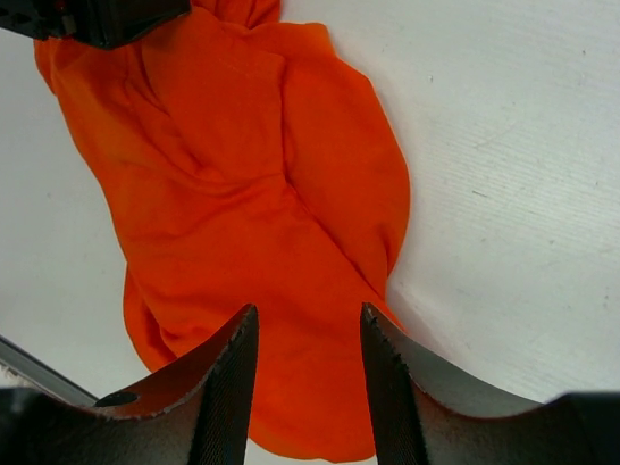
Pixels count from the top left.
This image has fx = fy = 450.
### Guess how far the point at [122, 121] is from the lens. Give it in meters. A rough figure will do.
0.32 m.

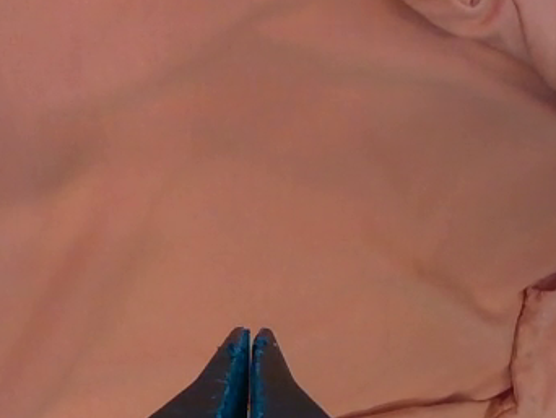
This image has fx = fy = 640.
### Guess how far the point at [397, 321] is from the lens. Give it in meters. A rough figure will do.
0.28 m.

